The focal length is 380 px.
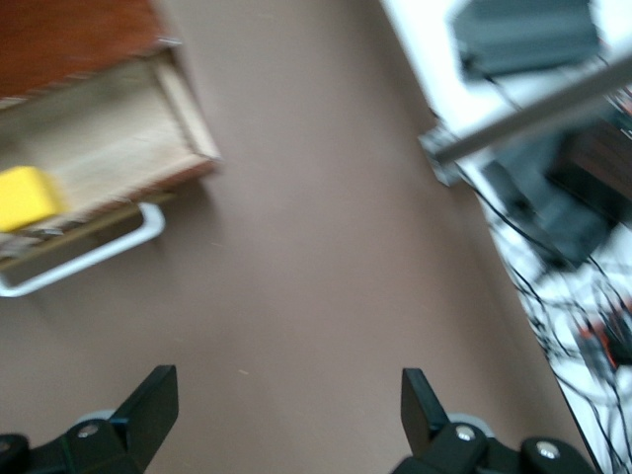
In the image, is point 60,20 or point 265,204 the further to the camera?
point 265,204

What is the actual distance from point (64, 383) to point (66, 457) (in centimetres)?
51.5

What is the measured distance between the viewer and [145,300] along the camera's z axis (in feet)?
1.741

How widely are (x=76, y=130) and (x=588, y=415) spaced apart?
0.879 meters

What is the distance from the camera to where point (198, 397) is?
0.542m

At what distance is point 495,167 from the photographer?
616 mm

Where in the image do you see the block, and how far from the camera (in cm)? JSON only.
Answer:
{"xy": [29, 197], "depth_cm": 35.3}

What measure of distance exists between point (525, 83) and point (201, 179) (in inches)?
21.48

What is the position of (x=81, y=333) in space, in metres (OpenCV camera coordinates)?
(-0.321, 0.128, 0.513)

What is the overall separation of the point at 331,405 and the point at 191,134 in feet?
1.416

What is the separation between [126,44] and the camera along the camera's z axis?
1.102 ft

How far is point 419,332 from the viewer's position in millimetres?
610

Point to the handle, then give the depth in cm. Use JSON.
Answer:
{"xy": [90, 259], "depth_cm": 50.5}

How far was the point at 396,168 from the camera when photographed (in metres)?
0.612

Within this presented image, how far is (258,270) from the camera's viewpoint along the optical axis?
563mm

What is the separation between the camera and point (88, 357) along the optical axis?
0.514m

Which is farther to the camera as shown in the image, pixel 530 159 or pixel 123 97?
pixel 530 159

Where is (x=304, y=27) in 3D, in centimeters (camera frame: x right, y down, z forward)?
(-2.1, -32.8, 58.8)

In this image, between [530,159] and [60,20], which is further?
[530,159]
